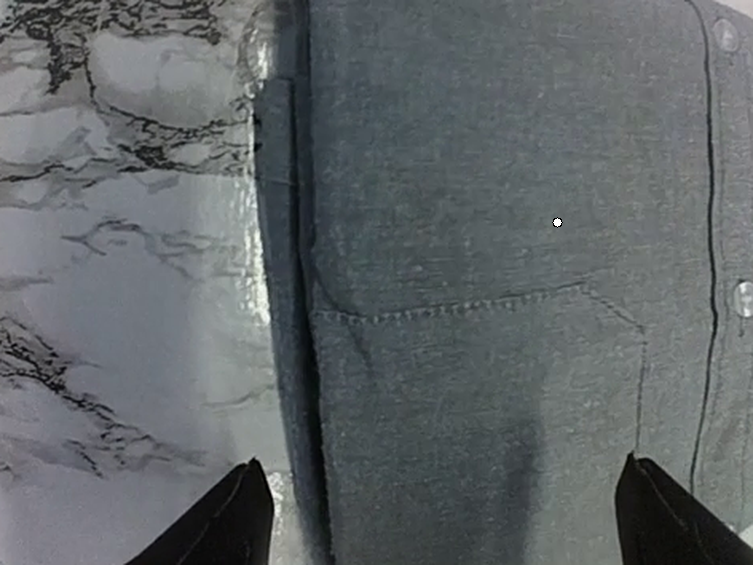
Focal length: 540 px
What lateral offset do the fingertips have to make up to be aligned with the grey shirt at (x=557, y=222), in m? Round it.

Right: 0.03 meters.

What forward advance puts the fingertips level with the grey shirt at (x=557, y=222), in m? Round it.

~0.05 meters.

